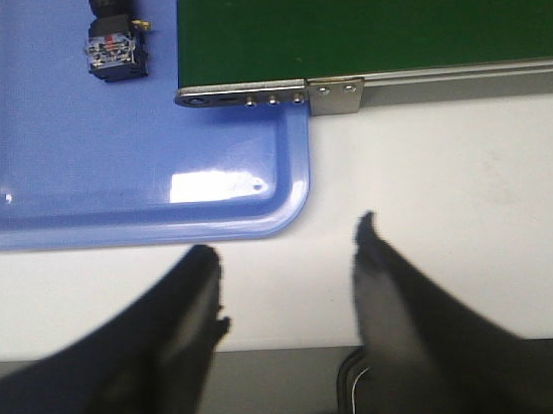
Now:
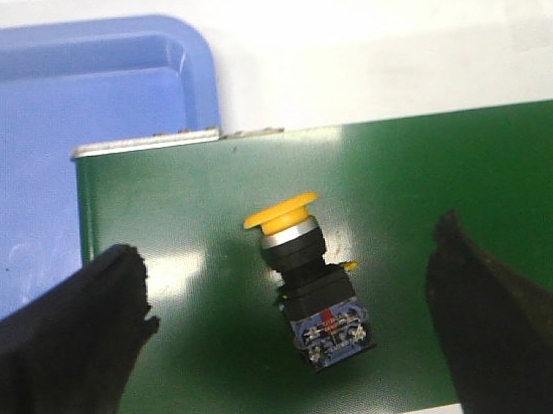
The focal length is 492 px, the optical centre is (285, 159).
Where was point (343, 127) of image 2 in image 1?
out of view
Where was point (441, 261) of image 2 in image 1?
on the gripper
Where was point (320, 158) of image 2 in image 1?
out of view
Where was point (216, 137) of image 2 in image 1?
out of view
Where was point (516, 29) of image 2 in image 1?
out of view
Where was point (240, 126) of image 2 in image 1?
out of view
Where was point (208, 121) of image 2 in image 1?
out of view
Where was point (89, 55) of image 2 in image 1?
out of view
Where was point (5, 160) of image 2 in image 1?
out of view
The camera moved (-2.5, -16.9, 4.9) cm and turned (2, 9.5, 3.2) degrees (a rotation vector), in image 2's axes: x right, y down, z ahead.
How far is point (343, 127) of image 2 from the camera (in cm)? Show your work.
Same point in image 1: out of view, so can't triangulate
Depth by eye ≈ 26.8 cm
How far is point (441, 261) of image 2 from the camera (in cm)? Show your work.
Same point in image 1: it moves with the camera, so can't triangulate
Depth by eye ≈ 11.1 cm
